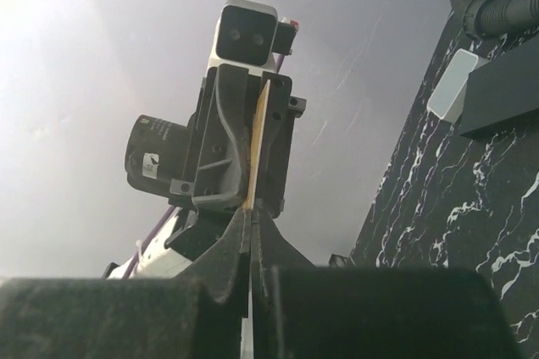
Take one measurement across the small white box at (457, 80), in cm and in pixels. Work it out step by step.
Real size: about 10.5 cm
Edges: (439, 118), (471, 53)
Size in the image = sqrt((471 - 439)^2 + (118 - 53)^2) = 72 px
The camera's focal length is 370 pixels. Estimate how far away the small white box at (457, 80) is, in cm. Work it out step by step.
Distance = focal length * real size / size in the image = 370 * 10.5 / 72 = 54.0 cm
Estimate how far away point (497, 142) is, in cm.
47.4
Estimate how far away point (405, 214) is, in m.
0.634
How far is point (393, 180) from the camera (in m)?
0.709
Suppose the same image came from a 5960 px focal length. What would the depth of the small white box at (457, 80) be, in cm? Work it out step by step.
Distance = focal length * real size / size in the image = 5960 * 10.5 / 72 = 869.2 cm
